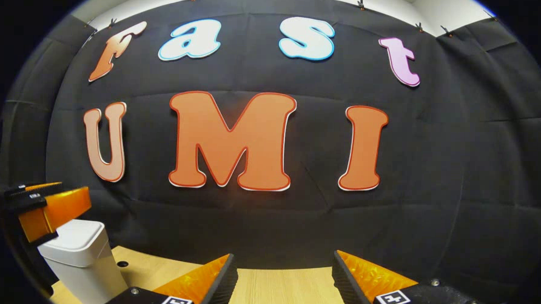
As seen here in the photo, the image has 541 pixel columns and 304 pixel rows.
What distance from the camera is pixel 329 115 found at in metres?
0.55

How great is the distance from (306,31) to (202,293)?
2.486ft

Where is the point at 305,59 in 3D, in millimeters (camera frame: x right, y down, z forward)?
(106, -337, 540)

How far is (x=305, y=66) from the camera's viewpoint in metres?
0.54

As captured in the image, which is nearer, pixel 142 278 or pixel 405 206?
pixel 142 278

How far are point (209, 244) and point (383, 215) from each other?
2.115 feet

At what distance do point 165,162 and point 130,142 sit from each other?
16.6cm

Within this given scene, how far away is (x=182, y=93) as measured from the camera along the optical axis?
0.53 m

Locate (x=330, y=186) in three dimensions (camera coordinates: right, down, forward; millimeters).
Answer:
(185, 118, 567)

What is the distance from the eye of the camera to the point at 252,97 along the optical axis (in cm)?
53.7

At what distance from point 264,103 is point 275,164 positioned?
19.9cm

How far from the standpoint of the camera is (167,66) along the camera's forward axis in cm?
53.3

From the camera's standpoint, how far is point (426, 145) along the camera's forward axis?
57.0 centimetres

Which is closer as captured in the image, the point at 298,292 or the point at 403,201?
the point at 298,292

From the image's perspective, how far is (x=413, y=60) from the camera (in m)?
0.56

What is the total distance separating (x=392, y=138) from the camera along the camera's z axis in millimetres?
563
